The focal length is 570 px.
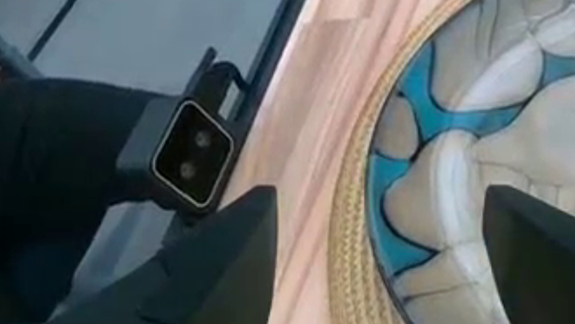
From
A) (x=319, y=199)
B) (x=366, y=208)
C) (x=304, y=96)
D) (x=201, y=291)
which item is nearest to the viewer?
(x=201, y=291)

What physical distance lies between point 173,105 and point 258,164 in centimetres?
5.8

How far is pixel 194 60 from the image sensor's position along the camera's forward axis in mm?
1709

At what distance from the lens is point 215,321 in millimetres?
68

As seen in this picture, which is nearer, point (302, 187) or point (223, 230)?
point (223, 230)

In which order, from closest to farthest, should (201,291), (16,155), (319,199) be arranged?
1. (201,291)
2. (319,199)
3. (16,155)

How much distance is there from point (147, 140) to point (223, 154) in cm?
4.4

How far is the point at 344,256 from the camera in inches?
9.87

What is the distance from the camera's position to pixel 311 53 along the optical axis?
33.9cm

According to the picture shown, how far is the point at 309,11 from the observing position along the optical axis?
0.362 metres

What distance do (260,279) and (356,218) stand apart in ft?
0.555

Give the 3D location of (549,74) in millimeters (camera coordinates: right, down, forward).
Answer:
(115, -38, 238)

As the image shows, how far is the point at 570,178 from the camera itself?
0.696 ft

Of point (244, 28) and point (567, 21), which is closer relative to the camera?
point (567, 21)

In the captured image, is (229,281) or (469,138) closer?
(229,281)

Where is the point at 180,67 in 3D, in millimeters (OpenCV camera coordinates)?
(-324, -291, 1732)

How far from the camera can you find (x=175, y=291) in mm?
67

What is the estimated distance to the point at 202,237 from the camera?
0.270 feet

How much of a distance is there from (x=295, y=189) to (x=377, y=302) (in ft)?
0.260

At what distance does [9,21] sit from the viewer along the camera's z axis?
2.525 meters

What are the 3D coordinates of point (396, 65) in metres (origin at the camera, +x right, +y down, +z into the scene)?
(0.058, -0.052, 0.296)
